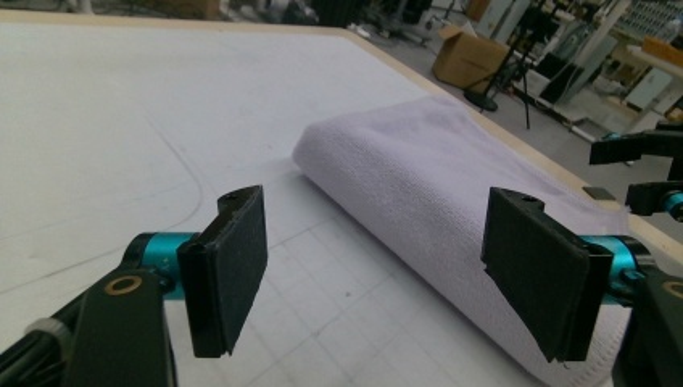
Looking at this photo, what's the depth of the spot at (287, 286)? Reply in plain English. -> Estimated at 16.6 centimeters.
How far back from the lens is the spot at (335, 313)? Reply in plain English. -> About 16.4 centimeters.
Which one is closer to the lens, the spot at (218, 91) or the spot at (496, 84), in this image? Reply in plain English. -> The spot at (218, 91), I think.
